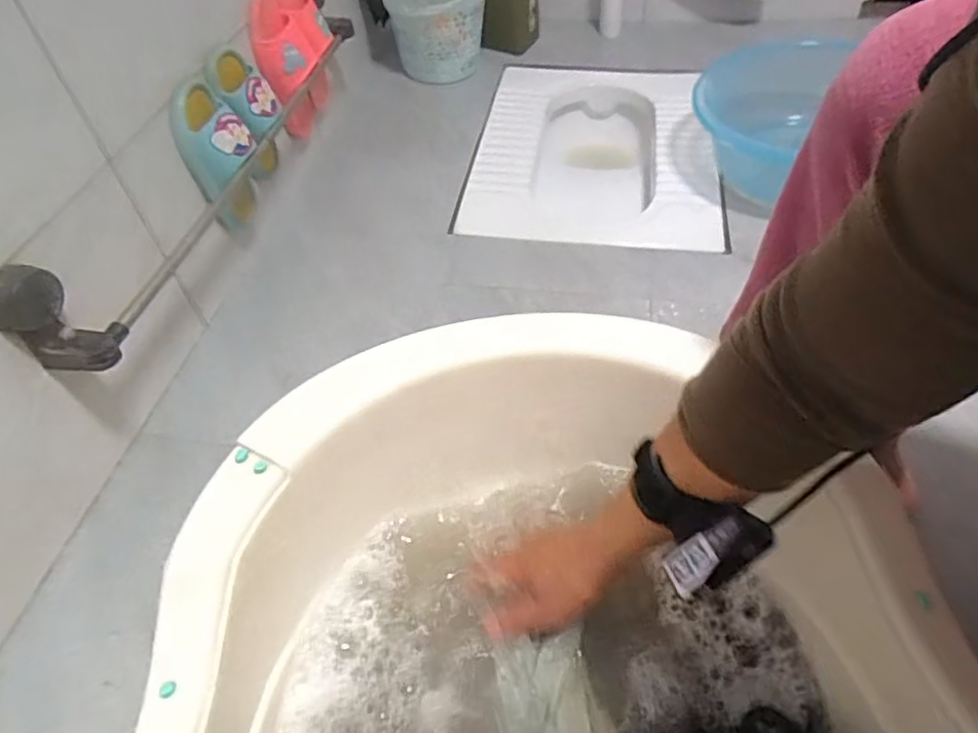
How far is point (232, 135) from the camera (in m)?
0.835
